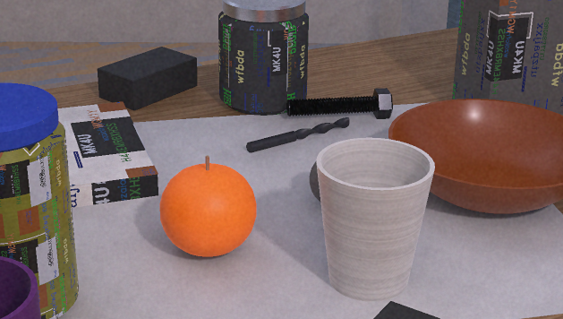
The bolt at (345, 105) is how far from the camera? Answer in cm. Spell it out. eighty-nine centimetres
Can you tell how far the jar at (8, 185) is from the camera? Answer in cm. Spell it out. fifty-five centimetres
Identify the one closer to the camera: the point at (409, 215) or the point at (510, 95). the point at (409, 215)
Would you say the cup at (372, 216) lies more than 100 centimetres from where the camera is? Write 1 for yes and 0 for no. 0
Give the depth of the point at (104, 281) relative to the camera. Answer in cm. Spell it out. sixty-five centimetres
